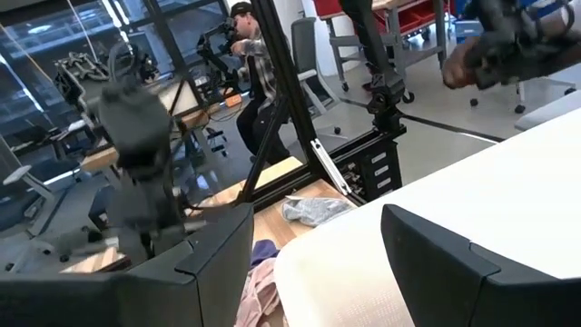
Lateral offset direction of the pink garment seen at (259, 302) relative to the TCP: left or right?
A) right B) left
B
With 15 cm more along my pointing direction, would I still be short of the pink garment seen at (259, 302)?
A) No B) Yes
B
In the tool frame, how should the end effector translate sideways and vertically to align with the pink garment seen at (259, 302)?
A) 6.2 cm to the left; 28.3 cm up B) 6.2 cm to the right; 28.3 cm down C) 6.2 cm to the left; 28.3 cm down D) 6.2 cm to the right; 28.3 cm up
C
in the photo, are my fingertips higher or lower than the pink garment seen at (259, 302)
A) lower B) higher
B
